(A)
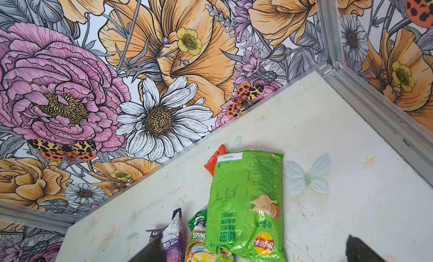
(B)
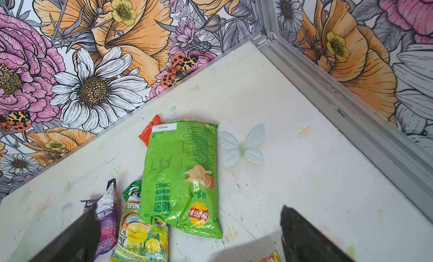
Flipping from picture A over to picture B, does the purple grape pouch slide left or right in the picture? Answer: left
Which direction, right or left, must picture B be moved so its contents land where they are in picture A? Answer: right
